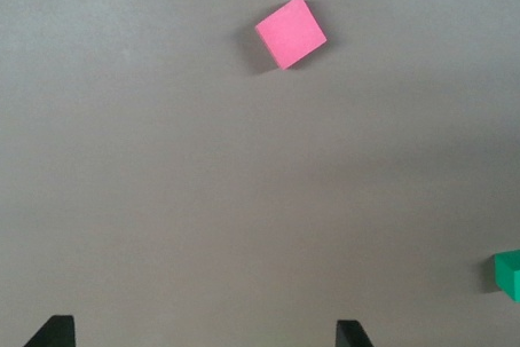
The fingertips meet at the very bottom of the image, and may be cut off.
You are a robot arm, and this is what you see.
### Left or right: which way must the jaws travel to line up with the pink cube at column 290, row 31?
right

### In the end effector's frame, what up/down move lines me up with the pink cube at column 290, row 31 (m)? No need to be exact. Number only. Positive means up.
0.20

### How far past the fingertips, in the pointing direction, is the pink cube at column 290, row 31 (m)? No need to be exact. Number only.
0.36

